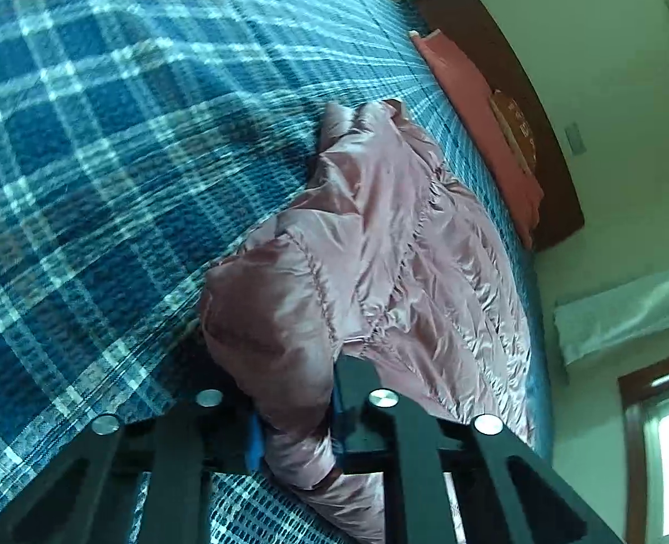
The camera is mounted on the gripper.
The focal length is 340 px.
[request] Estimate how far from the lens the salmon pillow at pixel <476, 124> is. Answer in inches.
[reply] It's roughly 45.4 in from the lens.
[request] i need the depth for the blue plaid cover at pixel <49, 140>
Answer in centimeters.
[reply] It's roughly 8.6 cm from the lens.
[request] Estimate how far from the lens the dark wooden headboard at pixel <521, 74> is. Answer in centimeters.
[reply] The camera is 133.5 cm from the dark wooden headboard at pixel <521, 74>.
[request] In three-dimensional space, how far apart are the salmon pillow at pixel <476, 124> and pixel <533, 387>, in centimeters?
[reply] roughly 93.9 cm
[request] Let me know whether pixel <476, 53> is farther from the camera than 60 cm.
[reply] Yes
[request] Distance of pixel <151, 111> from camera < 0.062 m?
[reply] No
